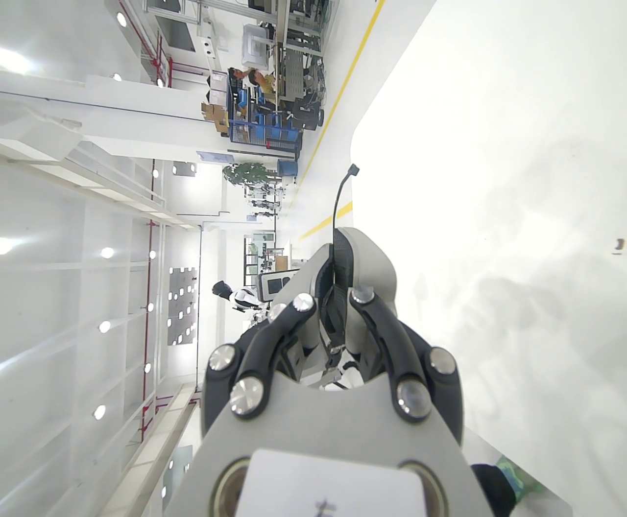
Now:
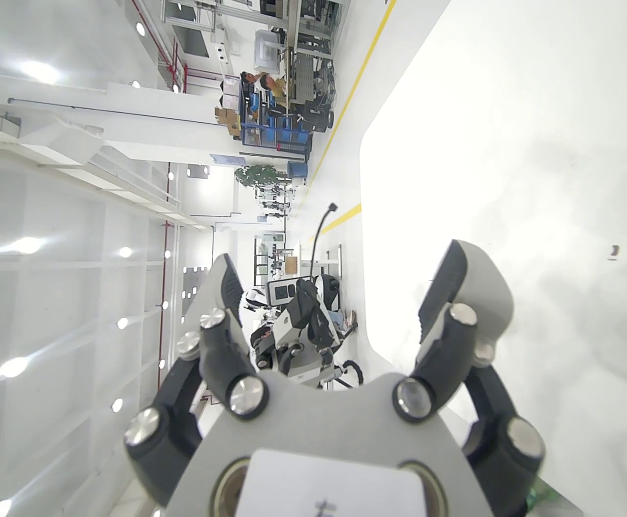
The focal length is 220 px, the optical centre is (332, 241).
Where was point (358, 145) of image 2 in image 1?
[349, 143]
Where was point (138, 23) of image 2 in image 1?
[119, 13]
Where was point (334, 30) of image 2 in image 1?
[324, 27]
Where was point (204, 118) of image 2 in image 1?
[190, 113]
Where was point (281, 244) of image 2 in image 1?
[271, 243]
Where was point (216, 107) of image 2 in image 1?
[203, 103]
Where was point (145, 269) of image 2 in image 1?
[128, 270]
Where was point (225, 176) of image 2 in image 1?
[213, 174]
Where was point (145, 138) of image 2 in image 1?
[127, 134]
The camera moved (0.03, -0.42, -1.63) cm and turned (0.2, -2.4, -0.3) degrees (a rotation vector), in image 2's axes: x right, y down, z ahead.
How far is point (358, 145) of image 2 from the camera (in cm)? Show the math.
Match in image 1: (349, 143)
Lens distortion: small
Without the rotation = (349, 143) rotated by (-0.2, 2.4, 0.3) degrees = (359, 144)
Parallax in x = 359 - 358 = 1 px, too small to triangulate
Estimated depth ~ 245.7 cm
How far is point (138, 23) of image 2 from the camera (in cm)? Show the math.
Match in image 1: (119, 13)
Lens distortion: small
Without the rotation = (119, 13) rotated by (-0.2, 2.4, 0.3) degrees = (138, 22)
Parallax in y = 22 - 23 = -1 px, too small to triangulate
Estimated depth ~ 481.2 cm
